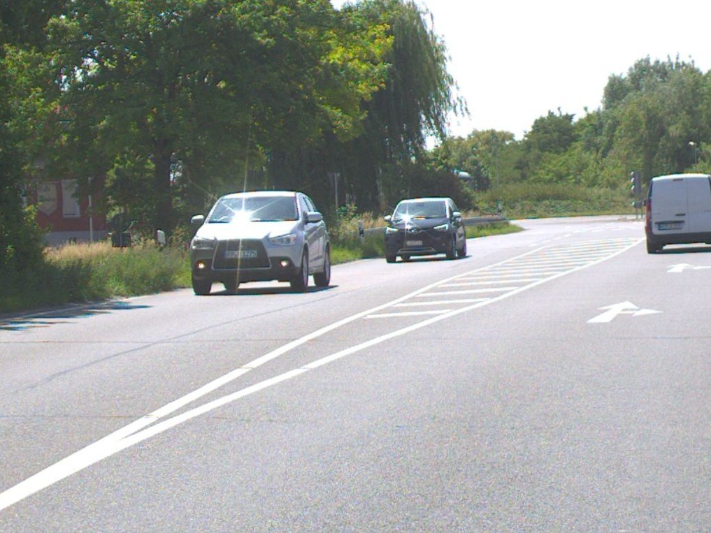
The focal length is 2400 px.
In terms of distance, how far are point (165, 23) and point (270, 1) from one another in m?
3.01

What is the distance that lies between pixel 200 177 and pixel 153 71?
10.9 feet

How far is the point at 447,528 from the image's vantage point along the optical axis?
413 inches

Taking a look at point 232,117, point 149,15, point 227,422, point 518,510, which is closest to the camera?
point 518,510

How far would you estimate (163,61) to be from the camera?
234ft

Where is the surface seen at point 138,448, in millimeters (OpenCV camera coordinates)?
(-1221, 1020, 13499)

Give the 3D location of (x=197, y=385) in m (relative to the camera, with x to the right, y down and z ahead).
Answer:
(-1.17, 0.87, 17.76)

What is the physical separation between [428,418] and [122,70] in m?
54.0

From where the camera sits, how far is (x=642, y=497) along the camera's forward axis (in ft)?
37.5

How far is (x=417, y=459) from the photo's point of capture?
13.1m

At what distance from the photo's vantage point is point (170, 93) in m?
66.8

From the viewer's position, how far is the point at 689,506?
440 inches

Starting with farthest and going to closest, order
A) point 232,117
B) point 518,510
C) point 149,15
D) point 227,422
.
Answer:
point 232,117 > point 149,15 > point 227,422 > point 518,510

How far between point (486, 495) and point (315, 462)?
1545mm

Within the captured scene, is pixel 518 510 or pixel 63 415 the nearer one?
pixel 518 510

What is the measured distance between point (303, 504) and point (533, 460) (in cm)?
215

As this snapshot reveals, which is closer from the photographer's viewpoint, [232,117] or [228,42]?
[228,42]

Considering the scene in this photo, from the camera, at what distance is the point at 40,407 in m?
15.9

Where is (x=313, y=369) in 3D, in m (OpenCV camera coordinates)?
(-0.33, 0.81, 18.91)

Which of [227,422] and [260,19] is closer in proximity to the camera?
[227,422]

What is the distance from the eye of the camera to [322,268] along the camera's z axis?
37251 millimetres

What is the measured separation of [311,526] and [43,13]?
25352 mm

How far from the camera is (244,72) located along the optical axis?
67.6 metres
